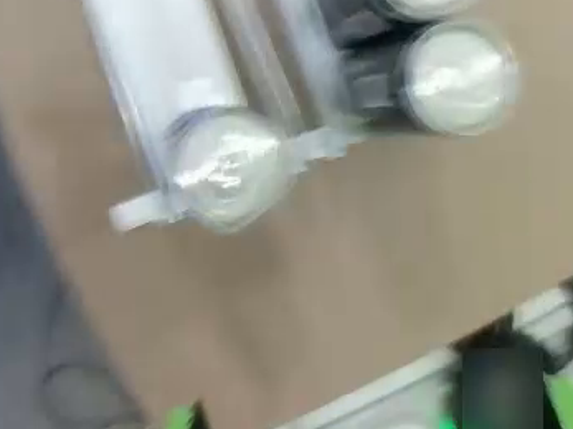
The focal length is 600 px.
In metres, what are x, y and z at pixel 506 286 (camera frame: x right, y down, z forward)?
(0.173, 0.057, 0.450)

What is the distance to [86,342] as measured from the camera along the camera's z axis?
130.0 centimetres

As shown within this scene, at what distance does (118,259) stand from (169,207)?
5.0 cm

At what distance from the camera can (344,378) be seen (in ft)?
1.42

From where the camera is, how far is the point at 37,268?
125.6 centimetres

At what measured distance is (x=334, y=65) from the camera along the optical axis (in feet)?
1.29

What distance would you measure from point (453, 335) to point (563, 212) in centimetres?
13.7

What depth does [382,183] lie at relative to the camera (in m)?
0.42

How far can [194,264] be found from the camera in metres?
0.40

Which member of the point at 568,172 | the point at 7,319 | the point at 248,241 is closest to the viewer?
the point at 248,241

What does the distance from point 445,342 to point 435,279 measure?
5.3 centimetres

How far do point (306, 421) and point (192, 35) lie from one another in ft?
1.29

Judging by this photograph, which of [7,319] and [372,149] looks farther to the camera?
[7,319]

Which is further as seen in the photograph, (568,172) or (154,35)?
(568,172)

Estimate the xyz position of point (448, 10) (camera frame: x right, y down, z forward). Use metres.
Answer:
(0.073, -0.095, 0.260)

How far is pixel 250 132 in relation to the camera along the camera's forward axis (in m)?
0.25

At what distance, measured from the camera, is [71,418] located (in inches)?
51.72

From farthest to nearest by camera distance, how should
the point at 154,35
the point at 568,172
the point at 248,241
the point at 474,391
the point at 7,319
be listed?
the point at 7,319, the point at 474,391, the point at 568,172, the point at 248,241, the point at 154,35

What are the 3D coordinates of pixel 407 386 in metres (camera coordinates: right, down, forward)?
(0.123, 0.179, 0.594)

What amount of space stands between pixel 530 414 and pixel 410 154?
1.208 ft

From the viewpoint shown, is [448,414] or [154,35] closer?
[154,35]

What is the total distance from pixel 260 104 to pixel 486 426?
0.42 m

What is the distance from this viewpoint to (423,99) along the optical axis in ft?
0.86
